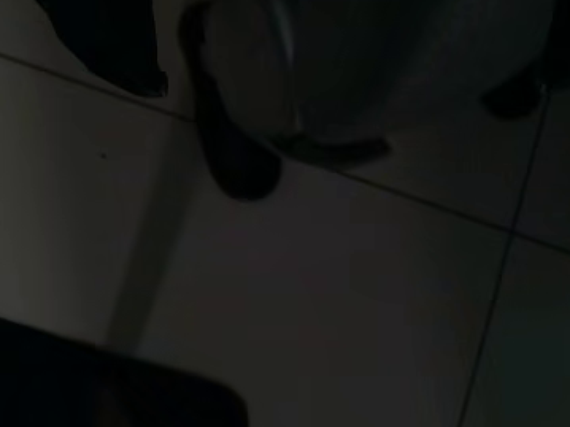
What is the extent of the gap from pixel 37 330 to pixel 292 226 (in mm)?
255

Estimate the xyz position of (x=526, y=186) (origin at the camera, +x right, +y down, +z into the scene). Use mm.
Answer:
(251, -28, 648)

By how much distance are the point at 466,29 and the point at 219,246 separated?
18.57 inches

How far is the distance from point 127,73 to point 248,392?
1.858 feet

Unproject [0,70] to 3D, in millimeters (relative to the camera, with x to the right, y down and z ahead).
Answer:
(-267, -135, 585)

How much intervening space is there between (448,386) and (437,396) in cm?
1.5

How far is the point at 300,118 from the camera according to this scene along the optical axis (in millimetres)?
265

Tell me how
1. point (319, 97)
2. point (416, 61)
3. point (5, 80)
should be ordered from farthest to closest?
point (5, 80) > point (319, 97) > point (416, 61)

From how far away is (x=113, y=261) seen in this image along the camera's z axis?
0.60m

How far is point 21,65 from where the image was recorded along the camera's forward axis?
23.07 inches

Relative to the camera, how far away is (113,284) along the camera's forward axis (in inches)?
23.80

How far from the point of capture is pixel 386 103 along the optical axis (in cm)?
21.7

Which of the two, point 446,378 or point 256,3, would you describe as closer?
point 256,3

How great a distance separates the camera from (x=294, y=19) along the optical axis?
24.5cm

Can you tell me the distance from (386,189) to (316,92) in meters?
0.40

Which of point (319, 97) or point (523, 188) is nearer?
point (319, 97)

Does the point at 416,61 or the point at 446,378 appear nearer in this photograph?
the point at 416,61

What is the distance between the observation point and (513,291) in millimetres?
649

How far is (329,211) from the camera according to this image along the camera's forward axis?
0.62 metres

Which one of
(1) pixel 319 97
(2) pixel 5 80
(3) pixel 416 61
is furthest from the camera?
(2) pixel 5 80

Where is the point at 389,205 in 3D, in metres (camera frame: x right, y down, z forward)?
(0.105, -0.009, 0.632)

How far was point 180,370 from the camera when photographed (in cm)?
61.3

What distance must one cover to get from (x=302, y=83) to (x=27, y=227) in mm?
429
